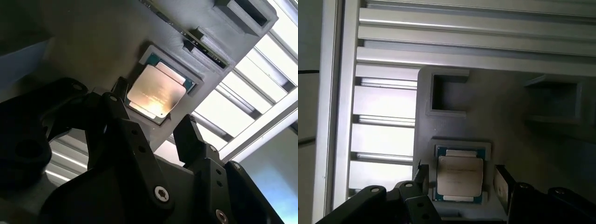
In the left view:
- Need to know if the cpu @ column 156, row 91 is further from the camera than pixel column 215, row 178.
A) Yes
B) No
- A)
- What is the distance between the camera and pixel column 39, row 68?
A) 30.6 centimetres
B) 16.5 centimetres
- B)
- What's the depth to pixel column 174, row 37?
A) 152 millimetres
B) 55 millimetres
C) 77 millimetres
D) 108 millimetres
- A)
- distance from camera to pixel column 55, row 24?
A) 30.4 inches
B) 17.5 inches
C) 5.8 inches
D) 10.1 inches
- C)
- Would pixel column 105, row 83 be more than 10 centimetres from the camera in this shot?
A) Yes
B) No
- A)
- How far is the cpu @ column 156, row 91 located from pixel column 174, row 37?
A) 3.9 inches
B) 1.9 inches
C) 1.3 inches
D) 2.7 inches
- B)
